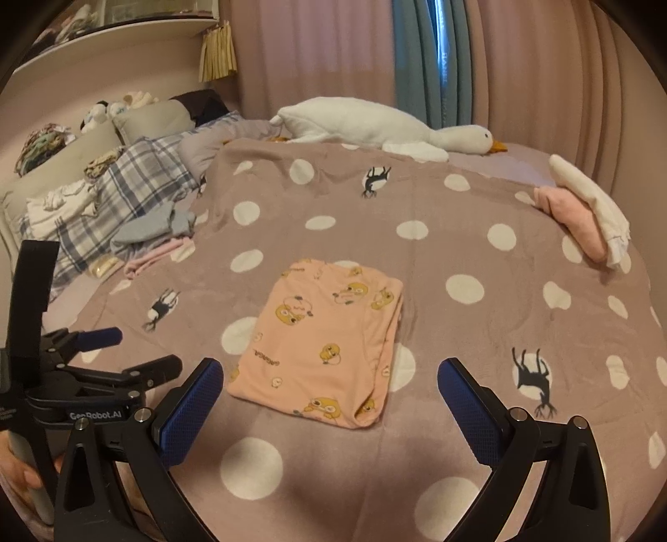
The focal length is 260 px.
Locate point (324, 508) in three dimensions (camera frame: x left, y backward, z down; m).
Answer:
(0.008, -0.174, 0.204)

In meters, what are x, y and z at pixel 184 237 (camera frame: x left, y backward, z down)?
(0.374, -0.567, -0.127)

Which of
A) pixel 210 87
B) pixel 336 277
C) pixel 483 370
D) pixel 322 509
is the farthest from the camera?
pixel 210 87

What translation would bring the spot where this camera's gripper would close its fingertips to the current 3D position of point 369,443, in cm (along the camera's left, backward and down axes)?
(-3.6, -9.2, 11.8)

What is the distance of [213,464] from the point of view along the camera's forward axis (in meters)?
0.20

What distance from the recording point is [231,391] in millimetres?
264

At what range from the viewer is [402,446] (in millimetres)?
215

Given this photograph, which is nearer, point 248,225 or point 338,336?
point 338,336

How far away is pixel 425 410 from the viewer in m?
0.24

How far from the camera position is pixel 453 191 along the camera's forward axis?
1.700 feet

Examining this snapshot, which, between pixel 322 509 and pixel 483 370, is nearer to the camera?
pixel 322 509

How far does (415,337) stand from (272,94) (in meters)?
1.58

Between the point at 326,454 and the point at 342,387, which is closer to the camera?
the point at 326,454

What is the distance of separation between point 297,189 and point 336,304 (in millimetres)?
404

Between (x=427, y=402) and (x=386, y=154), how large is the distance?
60.7 cm

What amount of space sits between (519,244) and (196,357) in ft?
2.02

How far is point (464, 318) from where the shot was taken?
33.0cm

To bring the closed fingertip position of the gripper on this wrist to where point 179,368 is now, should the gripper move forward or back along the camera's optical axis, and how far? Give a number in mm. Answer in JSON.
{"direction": "forward", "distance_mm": 32}

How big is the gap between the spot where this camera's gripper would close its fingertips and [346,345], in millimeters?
156

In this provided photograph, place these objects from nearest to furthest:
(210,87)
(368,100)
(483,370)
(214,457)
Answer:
(214,457) < (483,370) < (368,100) < (210,87)

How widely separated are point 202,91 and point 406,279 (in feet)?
5.34

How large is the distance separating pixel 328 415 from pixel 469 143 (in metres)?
0.98

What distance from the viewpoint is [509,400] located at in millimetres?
228

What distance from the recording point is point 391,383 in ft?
0.89

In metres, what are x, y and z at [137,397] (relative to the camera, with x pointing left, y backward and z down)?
(0.101, -0.096, 0.057)

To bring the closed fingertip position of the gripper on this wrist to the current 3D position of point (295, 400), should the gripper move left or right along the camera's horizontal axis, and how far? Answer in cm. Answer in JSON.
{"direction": "left", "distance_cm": 4.0}

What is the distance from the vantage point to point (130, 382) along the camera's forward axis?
110 mm
